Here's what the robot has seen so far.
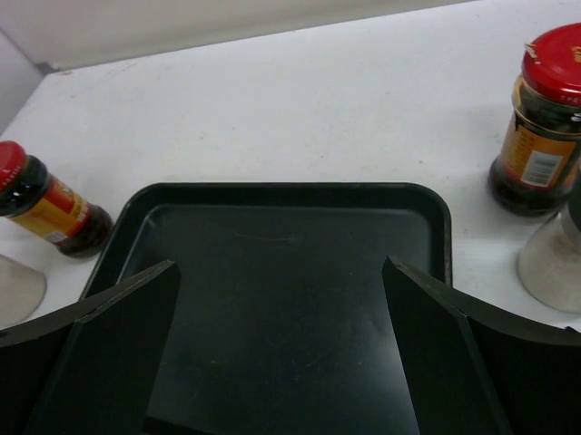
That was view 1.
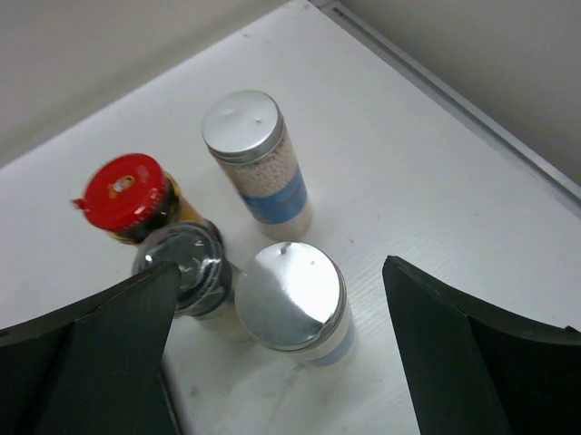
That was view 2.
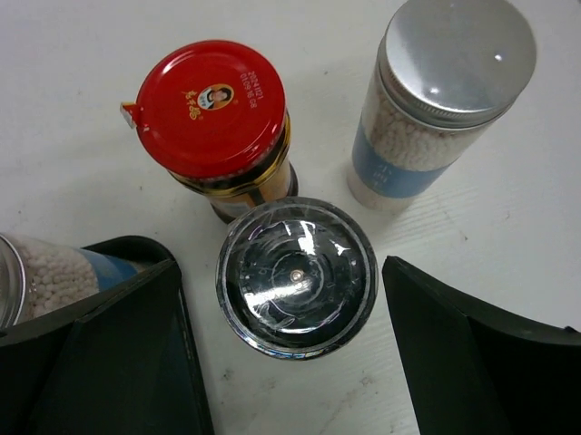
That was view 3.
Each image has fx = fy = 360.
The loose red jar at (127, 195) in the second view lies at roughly 258 mm from the camera.
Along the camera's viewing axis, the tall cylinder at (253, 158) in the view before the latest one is 245 mm out.
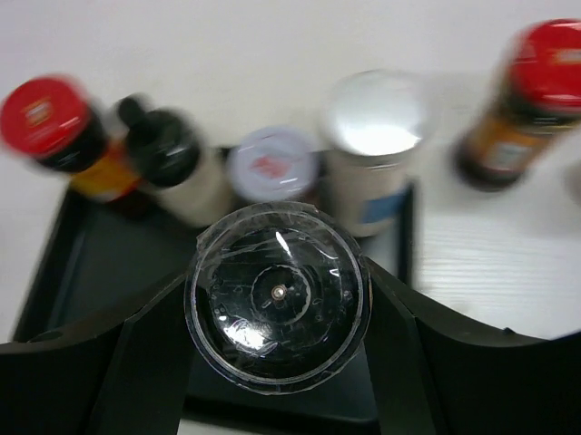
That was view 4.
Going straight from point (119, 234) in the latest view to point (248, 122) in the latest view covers 176 mm.
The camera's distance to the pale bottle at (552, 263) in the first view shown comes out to 232 mm.
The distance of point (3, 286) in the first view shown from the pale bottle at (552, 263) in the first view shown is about 483 mm.
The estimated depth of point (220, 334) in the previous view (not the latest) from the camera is 260 mm.
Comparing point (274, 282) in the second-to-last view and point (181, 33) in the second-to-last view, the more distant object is point (181, 33) in the second-to-last view.
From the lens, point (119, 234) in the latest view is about 358 mm away.
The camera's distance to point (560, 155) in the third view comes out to 277 mm.
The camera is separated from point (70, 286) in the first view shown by 396 mm.
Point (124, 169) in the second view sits 270 mm from the camera.
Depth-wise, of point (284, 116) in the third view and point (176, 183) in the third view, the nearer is point (284, 116) in the third view.
